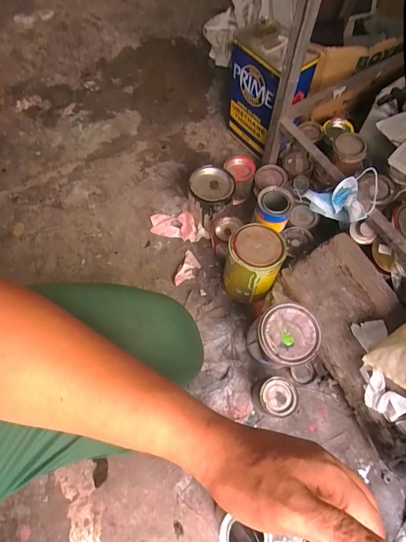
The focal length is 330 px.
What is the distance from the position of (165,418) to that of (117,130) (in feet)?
2.75

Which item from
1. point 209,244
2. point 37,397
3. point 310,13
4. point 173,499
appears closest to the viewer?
point 37,397

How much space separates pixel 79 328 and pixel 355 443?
571mm

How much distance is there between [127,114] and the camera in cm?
91.1

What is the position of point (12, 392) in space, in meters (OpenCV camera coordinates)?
(-0.137, 0.087, 0.238)

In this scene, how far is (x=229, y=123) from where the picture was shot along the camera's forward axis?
0.83 meters

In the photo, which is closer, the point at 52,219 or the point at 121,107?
the point at 52,219

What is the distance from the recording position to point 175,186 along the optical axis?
2.668ft

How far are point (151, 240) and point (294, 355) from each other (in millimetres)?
408

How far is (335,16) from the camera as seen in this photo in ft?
2.88

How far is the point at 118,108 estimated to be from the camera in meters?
0.94

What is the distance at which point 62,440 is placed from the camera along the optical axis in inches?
12.02

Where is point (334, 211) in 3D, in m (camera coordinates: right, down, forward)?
(0.239, -0.109, 0.604)

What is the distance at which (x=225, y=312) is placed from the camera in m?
0.68

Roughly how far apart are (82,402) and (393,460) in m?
0.50

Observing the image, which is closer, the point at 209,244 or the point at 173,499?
the point at 173,499

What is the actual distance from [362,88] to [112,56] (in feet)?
2.37

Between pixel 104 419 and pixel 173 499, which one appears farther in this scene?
pixel 173 499

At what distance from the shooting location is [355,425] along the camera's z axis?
61.5cm

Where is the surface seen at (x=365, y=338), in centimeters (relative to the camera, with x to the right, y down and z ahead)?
(27.3, 11.3, 55.7)

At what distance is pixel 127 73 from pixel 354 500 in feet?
3.74

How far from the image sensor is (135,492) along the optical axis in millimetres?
569

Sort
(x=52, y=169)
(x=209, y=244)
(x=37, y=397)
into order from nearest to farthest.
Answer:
1. (x=37, y=397)
2. (x=209, y=244)
3. (x=52, y=169)
